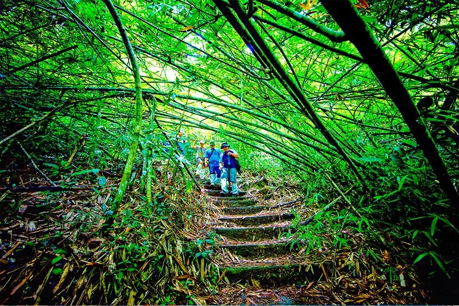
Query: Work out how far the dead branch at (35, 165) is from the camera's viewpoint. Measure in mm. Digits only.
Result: 3305
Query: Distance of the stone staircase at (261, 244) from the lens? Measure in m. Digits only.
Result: 4.962
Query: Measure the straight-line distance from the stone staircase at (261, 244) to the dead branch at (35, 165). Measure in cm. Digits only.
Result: 449.3
